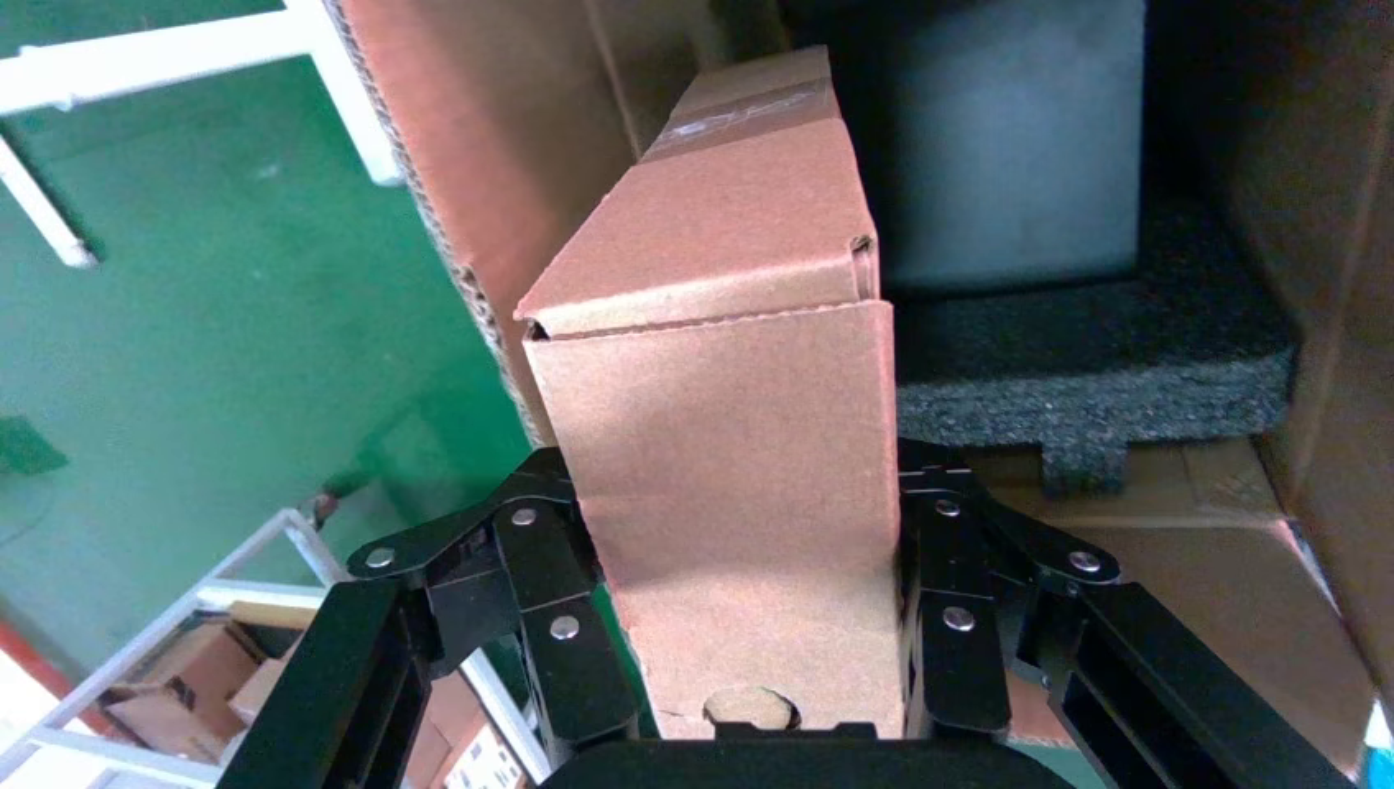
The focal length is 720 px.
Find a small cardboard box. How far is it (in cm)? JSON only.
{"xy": [704, 308], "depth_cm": 10.4}
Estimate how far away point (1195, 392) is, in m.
0.32
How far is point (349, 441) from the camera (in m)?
1.81
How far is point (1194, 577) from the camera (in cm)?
32.6
